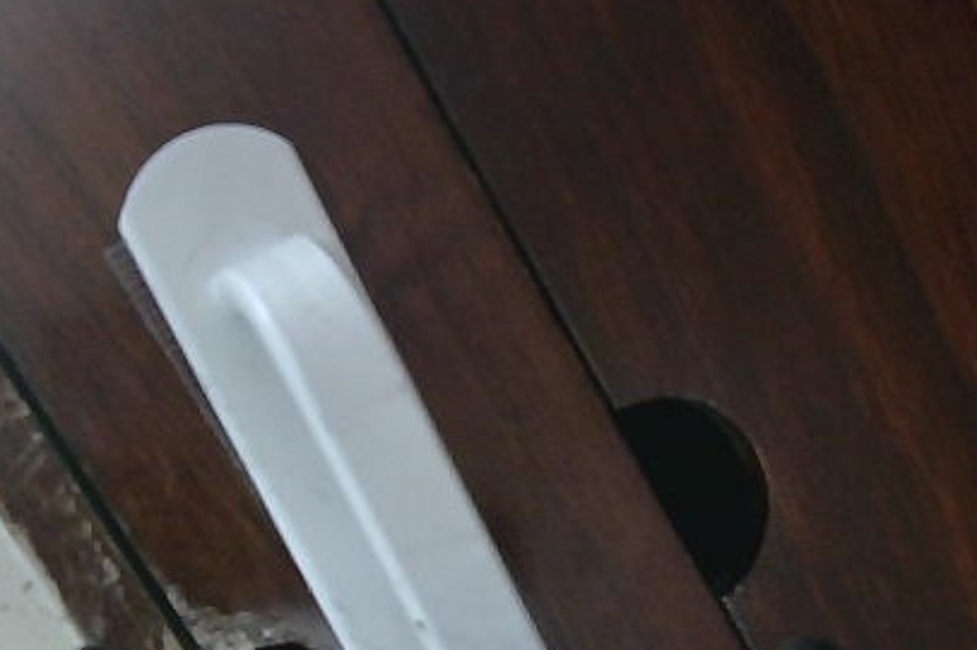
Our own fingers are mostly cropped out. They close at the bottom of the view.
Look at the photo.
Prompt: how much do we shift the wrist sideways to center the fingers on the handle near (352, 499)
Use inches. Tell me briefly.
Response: From here, 0.5 inches left.

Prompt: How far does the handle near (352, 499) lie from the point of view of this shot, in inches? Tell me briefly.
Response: The handle near (352, 499) sits about 5.8 inches away.

